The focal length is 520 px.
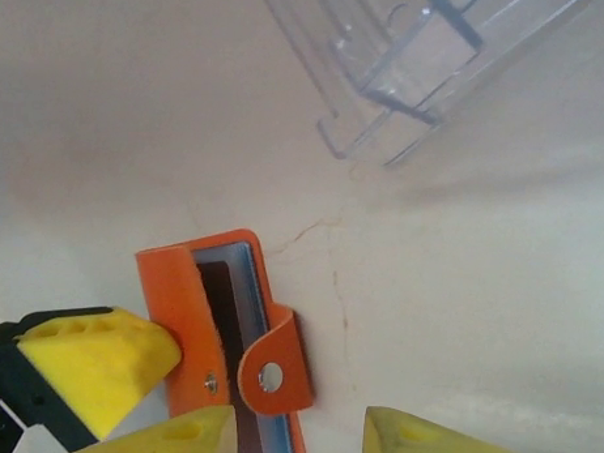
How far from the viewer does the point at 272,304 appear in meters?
0.19

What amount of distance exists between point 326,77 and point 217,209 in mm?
72

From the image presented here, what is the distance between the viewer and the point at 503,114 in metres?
0.13

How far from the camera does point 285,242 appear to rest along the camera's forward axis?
0.614ft

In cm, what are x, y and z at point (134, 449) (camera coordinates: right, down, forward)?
(-2.4, 3.2, 7.2)

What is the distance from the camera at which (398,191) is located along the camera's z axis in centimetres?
15.5

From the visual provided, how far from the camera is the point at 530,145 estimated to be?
0.425 feet

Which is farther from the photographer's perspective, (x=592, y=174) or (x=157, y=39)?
(x=157, y=39)

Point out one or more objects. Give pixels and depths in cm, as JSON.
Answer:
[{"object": "card holder", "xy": [186, 312], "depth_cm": 21.2}]

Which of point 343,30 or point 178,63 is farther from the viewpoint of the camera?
point 178,63

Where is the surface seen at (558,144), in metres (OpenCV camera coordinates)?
(0.062, -0.020, 0.125)

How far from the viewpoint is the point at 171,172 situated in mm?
225

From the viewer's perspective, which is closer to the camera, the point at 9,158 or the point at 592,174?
the point at 592,174

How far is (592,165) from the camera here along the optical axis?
0.12 m

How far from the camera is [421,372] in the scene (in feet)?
0.52

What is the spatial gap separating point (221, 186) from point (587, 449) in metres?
0.15

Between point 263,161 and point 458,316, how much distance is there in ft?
0.29

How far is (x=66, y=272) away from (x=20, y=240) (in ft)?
0.21
